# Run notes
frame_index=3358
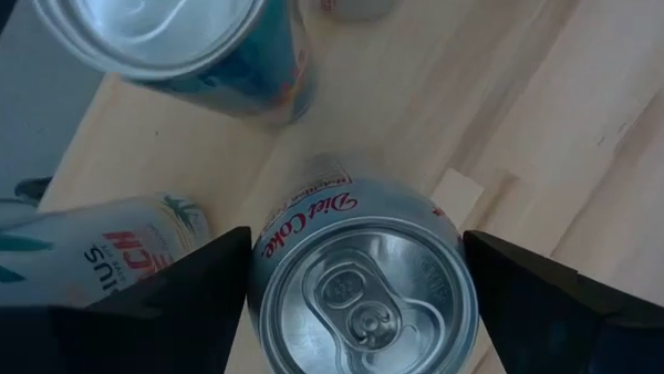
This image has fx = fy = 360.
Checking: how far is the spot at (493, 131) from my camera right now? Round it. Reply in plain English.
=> 14 inches from the camera.
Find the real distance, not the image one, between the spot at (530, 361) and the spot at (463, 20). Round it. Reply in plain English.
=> ~7 inches
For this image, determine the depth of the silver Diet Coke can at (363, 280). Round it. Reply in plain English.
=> It's roughly 4 inches from the lens.
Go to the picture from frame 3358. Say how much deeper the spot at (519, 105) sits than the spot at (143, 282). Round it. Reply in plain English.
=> Approximately 11 inches.
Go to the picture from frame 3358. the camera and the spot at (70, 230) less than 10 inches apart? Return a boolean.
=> true
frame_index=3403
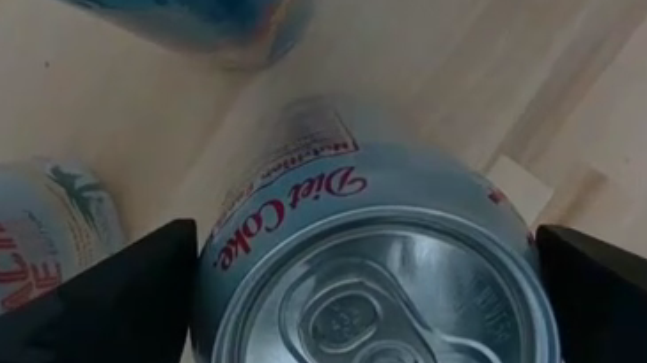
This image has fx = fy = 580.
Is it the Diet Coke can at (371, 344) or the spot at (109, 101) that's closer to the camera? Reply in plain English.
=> The Diet Coke can at (371, 344), it seems.
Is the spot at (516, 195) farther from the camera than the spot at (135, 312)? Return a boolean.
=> true
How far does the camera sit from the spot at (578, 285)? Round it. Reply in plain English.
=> Somewhere near 4 inches.
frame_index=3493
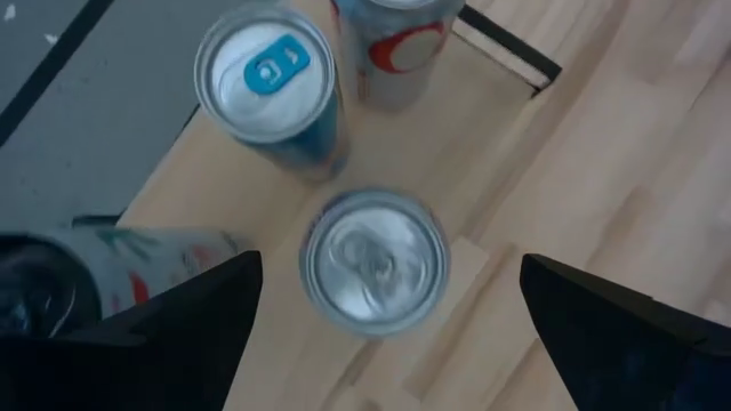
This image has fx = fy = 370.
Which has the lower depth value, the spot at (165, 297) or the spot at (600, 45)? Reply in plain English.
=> The spot at (165, 297) sits closer.
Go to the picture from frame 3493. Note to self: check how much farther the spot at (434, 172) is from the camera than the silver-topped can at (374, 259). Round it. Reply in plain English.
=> Around 5 inches deeper.
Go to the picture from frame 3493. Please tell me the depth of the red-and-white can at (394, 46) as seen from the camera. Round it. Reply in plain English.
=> Around 7 inches.
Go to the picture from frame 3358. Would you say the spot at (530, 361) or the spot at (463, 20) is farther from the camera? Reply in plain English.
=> The spot at (463, 20) is farther.
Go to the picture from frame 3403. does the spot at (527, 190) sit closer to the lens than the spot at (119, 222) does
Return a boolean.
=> false
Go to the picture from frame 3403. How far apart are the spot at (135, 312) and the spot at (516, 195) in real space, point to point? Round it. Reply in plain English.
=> I'd say 13 inches.
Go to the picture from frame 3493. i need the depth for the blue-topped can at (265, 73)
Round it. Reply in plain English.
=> It's about 5 inches away.
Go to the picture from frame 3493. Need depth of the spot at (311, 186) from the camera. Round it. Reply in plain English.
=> 10 inches or so.
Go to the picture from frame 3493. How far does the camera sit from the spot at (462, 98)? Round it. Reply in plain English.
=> Approximately 11 inches.
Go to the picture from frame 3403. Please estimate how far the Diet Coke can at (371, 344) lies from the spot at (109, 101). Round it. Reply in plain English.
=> Looks like 6 inches.
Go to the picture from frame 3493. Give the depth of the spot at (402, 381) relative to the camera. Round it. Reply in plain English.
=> It's about 16 inches away.
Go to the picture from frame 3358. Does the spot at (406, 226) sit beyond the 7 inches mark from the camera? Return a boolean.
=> false
